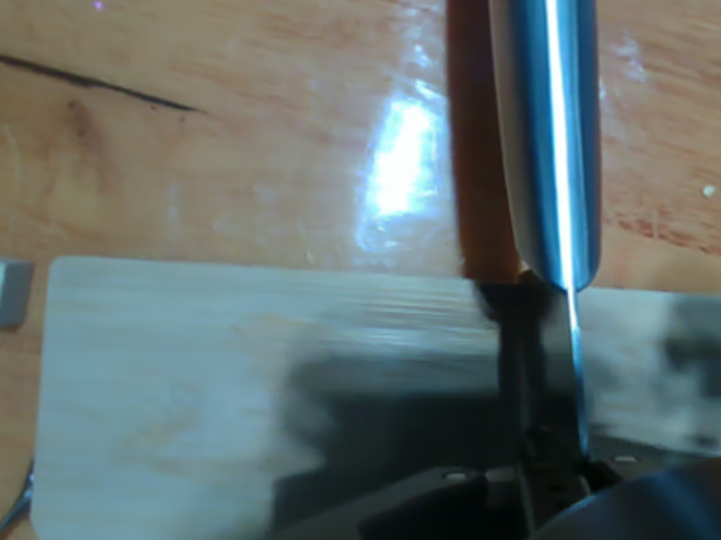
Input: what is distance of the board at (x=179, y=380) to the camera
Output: The board at (x=179, y=380) is at a depth of 25.4 cm.
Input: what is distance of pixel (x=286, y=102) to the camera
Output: Pixel (x=286, y=102) is at a depth of 27.1 cm.
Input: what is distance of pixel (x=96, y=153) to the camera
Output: Pixel (x=96, y=153) is at a depth of 27.3 cm.
